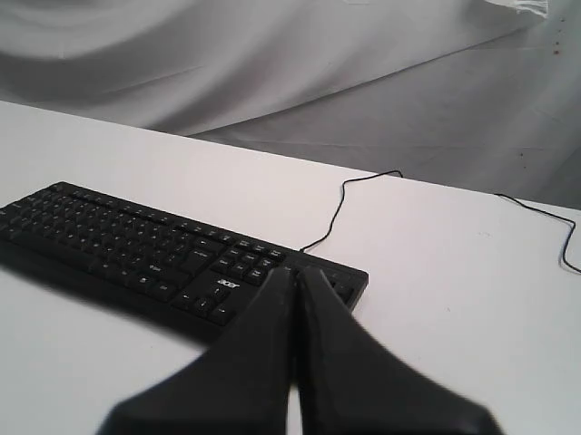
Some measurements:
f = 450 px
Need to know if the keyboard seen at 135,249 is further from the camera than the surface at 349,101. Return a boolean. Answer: false
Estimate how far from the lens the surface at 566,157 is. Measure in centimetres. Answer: around 115.9 centimetres
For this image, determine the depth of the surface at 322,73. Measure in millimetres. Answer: around 1260 millimetres
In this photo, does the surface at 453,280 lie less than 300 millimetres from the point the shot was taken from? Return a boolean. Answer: false
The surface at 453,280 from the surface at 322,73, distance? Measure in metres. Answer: around 0.899 metres
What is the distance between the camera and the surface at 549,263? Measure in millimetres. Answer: around 515 millimetres
